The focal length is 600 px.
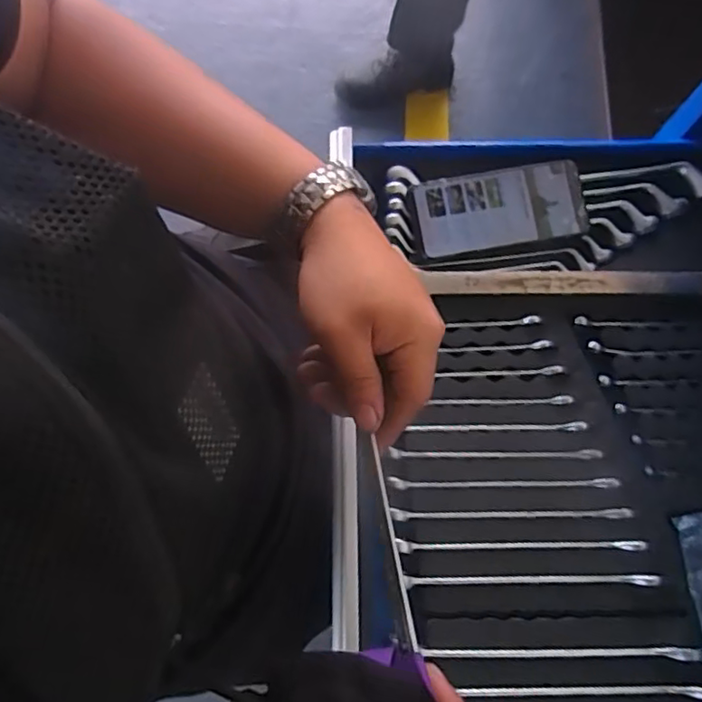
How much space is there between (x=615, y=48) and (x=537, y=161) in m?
0.627

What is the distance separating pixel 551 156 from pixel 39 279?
1.729 ft

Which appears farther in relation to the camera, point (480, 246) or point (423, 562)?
point (480, 246)

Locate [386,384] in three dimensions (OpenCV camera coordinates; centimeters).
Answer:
(2.0, 1.9, 34.2)

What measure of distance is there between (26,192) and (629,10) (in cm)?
109.3

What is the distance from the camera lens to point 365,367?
1.080 feet

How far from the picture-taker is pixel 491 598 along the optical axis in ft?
1.677

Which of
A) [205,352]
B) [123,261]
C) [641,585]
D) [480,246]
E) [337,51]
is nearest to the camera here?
[123,261]

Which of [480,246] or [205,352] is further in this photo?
[480,246]

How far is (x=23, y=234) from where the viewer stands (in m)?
0.178

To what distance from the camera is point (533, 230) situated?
568mm

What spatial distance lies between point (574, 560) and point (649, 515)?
0.075 m

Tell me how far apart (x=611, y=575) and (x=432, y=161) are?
1.351ft

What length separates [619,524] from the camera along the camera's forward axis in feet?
1.688

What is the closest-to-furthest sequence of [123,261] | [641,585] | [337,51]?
[123,261]
[641,585]
[337,51]

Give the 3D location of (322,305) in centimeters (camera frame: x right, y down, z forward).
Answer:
(-1.5, -2.5, 32.8)

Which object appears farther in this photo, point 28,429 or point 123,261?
point 123,261

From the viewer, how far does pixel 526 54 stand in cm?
151.7

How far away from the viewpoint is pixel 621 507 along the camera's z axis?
20.33 inches

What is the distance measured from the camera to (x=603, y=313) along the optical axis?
1.839 ft

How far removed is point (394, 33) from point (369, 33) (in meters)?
0.191

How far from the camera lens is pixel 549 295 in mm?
557

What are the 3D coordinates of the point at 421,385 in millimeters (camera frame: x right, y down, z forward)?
(39, 19, 337)
